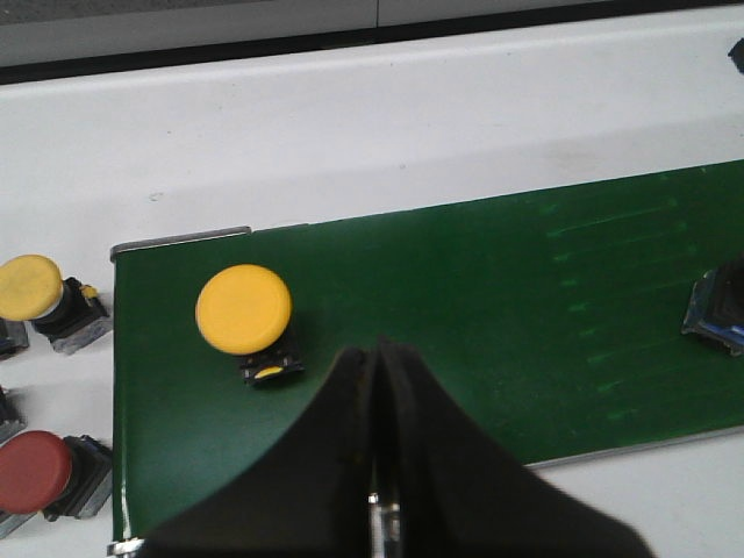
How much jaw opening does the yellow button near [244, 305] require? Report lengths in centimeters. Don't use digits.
four centimetres
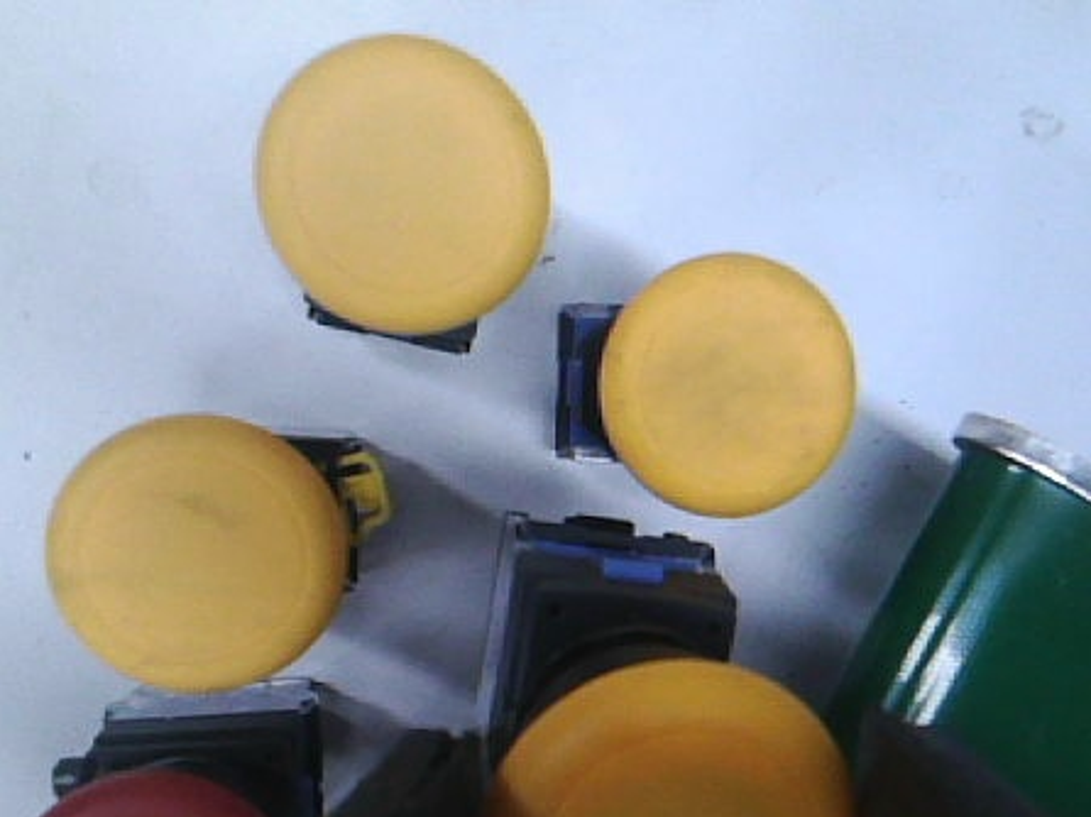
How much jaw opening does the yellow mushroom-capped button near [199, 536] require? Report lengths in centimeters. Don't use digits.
four centimetres
